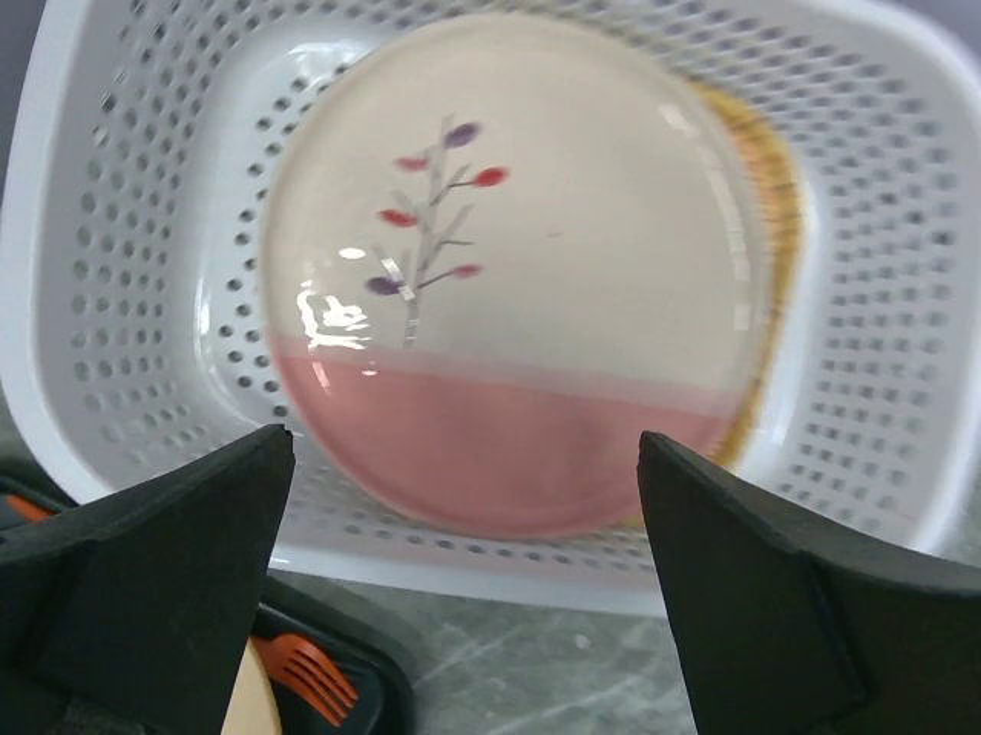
<question>How long is the orange fork, measured along its longest visible side in inches? A rough figure will do.</question>
<answer>2</answer>
<question>Report the point-to-point distance between the tan-orange plate at [774, 228] and the twig at [417, 273]. [inches] A rough figure will do.</question>
<answer>6</answer>
<question>How far from the camera would you say the twig is in inches? A rough figure will do.</question>
<answer>9</answer>
